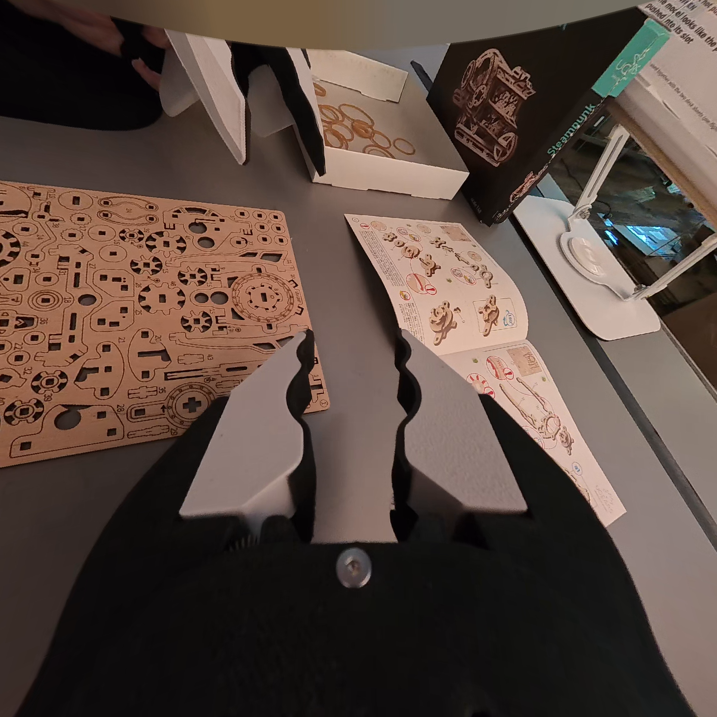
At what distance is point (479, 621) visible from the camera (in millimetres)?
44

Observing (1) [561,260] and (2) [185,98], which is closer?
(2) [185,98]

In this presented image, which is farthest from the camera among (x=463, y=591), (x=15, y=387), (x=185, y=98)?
(x=185, y=98)

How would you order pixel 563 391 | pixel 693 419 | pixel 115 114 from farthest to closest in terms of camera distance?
pixel 693 419 > pixel 563 391 > pixel 115 114

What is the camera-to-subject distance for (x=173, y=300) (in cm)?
17.8

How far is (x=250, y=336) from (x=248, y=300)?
0.027 m

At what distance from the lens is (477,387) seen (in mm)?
231

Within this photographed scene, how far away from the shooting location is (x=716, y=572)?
0.783 ft

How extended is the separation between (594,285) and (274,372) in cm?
42.9

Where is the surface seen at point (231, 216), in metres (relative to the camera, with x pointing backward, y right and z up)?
(-0.221, -0.093, 0.105)

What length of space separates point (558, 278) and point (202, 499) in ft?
1.324

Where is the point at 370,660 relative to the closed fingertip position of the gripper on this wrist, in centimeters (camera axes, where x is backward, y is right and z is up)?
(11.2, 0.3, -5.4)

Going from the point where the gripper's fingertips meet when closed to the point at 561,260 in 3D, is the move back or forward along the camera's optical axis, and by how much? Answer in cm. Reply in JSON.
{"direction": "forward", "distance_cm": 21.6}

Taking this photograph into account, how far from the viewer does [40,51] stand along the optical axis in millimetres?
202

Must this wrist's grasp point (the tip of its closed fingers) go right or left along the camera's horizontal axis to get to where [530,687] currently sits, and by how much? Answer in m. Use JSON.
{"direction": "right", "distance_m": 0.024}

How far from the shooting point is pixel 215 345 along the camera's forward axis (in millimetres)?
176

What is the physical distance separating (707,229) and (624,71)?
3.705 m

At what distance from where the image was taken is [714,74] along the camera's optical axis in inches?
9.23

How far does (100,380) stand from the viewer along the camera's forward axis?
0.148 metres

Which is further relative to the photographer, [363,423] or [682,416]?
[682,416]

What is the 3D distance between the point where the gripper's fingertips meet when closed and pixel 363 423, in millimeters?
65

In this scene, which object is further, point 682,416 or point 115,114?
point 682,416

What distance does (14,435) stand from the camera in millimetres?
128

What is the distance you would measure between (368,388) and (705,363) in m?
2.767

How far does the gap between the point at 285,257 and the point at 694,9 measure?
1.272ft

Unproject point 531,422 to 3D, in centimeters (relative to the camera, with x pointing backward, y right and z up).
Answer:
(-23.7, 13.6, -5.0)

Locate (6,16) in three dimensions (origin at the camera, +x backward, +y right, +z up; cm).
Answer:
(-20.4, -23.8, 23.2)
